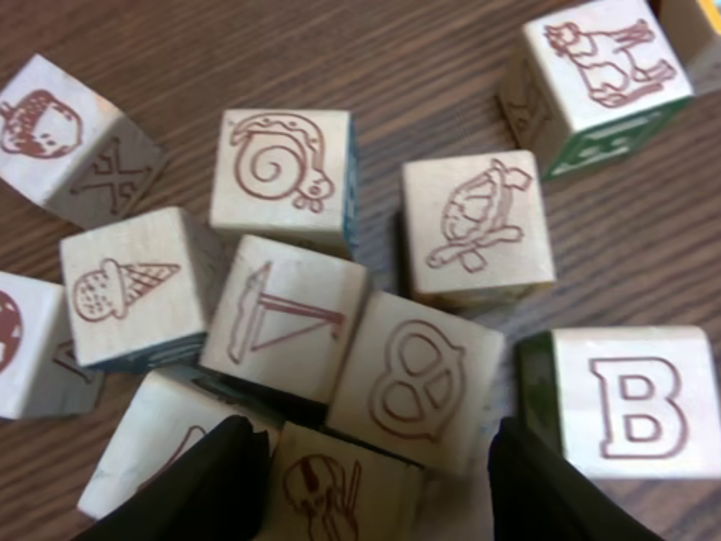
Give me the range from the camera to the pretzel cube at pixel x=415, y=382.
Roughly 9.9 cm.

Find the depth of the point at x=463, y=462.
Roughly 9.5 cm.

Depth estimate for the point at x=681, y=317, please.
Roughly 12.7 cm.

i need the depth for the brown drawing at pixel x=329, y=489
Roughly 9.1 cm.

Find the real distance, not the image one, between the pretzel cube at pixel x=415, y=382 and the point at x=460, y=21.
Roughly 11.5 cm.

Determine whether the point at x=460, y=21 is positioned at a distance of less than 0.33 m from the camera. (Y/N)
Y.

